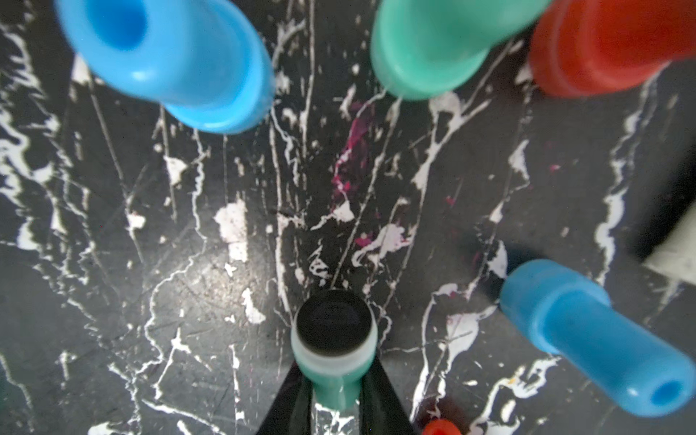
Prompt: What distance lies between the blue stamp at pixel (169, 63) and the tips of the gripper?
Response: 9.7 cm

